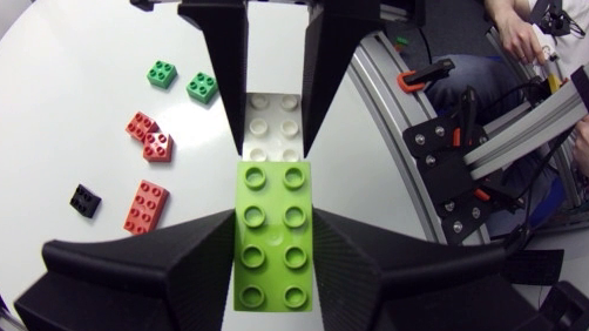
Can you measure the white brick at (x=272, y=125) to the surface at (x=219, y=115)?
0.213 m
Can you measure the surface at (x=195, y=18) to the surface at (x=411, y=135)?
0.281 m
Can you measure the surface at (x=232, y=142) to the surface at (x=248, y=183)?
0.218 m
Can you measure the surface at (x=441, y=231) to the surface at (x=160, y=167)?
0.350 m
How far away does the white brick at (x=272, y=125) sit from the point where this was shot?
0.138 m
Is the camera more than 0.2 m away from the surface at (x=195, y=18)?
no
